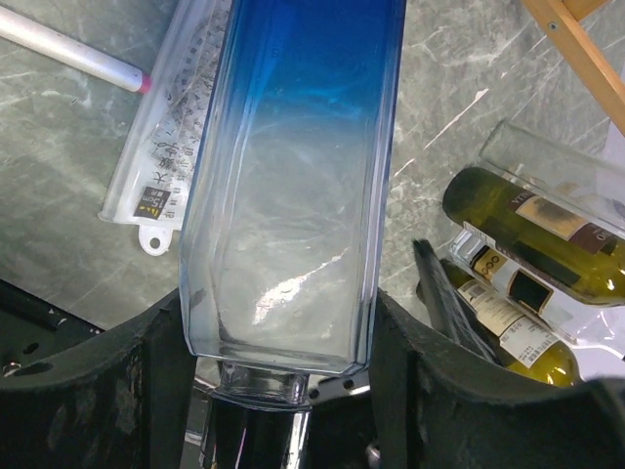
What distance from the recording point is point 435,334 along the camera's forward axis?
9.3cm

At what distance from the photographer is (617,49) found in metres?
0.585

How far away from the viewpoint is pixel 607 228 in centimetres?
42.7

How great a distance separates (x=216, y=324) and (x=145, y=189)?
195 mm

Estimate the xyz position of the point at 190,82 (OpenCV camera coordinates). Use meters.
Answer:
(-0.077, -0.096, 0.263)

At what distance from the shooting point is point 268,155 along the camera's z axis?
0.410 ft

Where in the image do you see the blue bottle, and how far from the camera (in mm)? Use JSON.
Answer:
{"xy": [291, 196], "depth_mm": 123}

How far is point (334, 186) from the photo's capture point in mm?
124

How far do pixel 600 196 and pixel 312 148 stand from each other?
16.70 inches

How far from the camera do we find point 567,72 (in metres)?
0.540

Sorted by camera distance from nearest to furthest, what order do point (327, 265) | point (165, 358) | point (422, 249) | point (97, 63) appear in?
1. point (165, 358)
2. point (327, 265)
3. point (422, 249)
4. point (97, 63)

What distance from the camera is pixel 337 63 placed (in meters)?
0.132

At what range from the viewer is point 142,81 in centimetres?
24.4

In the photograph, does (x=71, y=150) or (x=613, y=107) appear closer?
(x=71, y=150)

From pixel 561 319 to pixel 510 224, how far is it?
0.136 m

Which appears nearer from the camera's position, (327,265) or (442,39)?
(327,265)

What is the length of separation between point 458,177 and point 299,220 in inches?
17.14

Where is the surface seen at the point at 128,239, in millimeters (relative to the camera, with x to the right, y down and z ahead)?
(-132, 4, 299)
